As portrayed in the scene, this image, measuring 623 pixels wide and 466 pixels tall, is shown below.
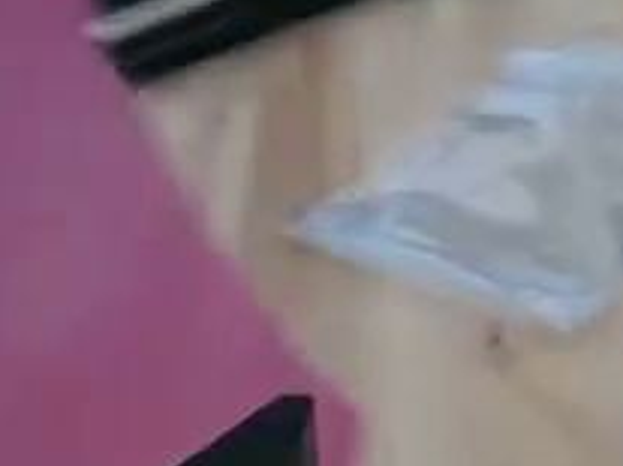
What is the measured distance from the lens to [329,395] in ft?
1.119

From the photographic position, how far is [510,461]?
283 mm

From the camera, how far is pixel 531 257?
0.357 meters

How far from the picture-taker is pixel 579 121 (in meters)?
0.419

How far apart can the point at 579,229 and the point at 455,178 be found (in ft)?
0.262

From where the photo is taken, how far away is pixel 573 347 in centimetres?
30.9

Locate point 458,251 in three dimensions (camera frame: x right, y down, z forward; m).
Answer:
(0.059, 0.007, 0.380)

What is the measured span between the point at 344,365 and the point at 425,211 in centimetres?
8.9

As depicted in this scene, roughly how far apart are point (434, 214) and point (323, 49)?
0.227 metres

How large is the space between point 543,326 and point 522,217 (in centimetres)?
6.8

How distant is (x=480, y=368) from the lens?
1.051 ft

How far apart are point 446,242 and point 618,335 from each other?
0.099 metres

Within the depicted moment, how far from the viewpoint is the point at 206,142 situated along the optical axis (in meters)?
0.565

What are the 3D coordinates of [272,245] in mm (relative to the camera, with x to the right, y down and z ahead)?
(-16, 6, 445)

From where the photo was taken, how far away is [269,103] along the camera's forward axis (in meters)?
0.575

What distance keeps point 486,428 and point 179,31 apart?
46.7 centimetres

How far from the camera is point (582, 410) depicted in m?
0.285

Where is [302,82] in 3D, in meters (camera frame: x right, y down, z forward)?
(-0.003, -0.088, 0.581)
